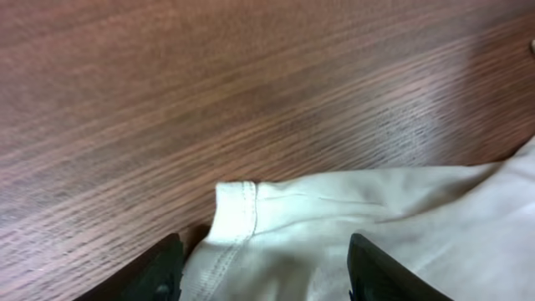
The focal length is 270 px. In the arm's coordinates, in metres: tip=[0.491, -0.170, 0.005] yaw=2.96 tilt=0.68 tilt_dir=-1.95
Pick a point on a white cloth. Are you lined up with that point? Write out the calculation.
White cloth: at (446, 216)
Going straight down, the gripper lands at: (260, 242)
Error right in the image: about 0.089 m
Error up in the image: about 0.010 m
Image right, in the arm's axes = (cos(yaw), sin(yaw)) = (cos(2.96), sin(2.96)) = (-0.984, 0.181)
Image up, in the arm's axes = (-sin(yaw), cos(yaw)) = (-0.181, -0.984)
Move = error right * image right + error up * image up = 0.089 * (-0.984, 0.181) + 0.010 * (-0.181, -0.984) = (-0.089, 0.006) m
Target = tip + move = (0.491, -0.170) + (-0.089, 0.006) = (0.402, -0.164) m
Distance to move = sqrt((-0.089)^2 + 0.006^2) = 0.089 m
Lined up (within 0.02 m)? 0.089 >= 0.02, so no
